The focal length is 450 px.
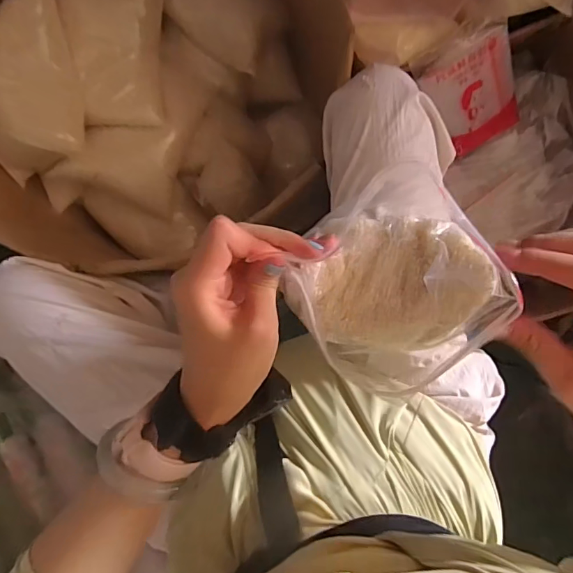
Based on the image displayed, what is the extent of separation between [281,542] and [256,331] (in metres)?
0.232

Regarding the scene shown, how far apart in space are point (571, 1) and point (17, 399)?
1.005 meters

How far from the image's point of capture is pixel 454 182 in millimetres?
813

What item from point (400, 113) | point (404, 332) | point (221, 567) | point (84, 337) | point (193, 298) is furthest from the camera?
point (84, 337)

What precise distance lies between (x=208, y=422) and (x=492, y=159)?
736 millimetres

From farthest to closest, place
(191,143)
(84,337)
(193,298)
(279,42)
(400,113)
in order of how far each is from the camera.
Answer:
(279,42)
(191,143)
(84,337)
(400,113)
(193,298)

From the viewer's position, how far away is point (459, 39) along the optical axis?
653 millimetres

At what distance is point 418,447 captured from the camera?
442 mm

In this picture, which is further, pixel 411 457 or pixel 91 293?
pixel 91 293

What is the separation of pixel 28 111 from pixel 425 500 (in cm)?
74.1

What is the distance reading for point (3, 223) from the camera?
71.1 cm

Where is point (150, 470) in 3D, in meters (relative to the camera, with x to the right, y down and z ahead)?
(-0.080, 0.111, 0.287)

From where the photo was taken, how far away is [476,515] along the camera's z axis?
1.346 feet

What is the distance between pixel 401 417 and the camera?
0.464 metres

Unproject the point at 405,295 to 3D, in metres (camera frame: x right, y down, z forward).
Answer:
(0.078, 0.006, 0.288)

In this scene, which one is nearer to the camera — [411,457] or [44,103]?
[411,457]

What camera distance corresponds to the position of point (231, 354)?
10.38 inches

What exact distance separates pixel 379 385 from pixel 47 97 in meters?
0.642

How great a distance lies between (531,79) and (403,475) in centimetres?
71.0

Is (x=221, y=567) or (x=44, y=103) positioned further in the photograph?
(x=44, y=103)

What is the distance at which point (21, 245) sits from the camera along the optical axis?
27.87 inches

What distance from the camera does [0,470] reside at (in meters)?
0.673

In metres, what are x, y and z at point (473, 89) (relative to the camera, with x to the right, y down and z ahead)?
(0.307, -0.322, 0.701)
